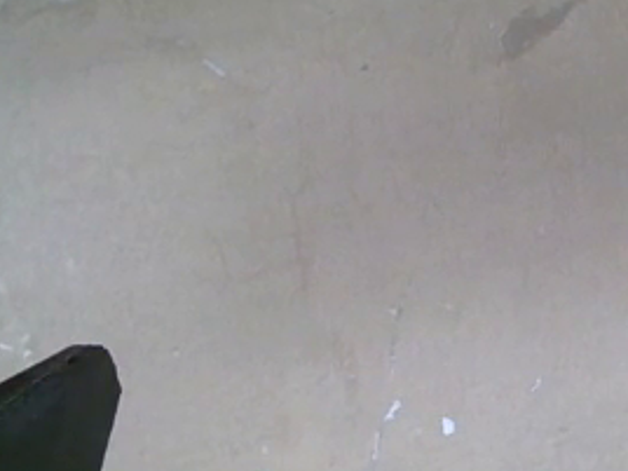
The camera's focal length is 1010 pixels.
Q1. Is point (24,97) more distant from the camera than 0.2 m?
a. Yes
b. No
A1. a

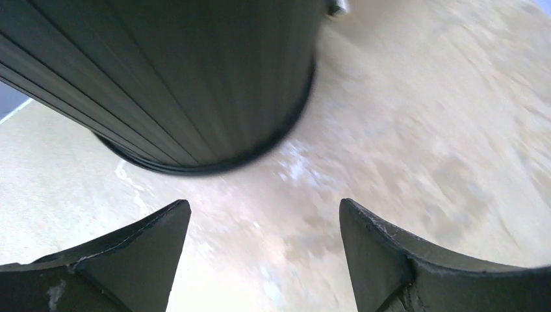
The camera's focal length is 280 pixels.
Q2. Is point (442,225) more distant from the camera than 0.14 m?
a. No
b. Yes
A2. b

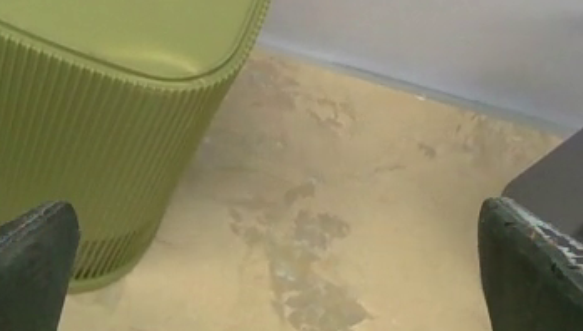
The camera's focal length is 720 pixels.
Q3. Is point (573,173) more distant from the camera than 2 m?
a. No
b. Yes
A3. a

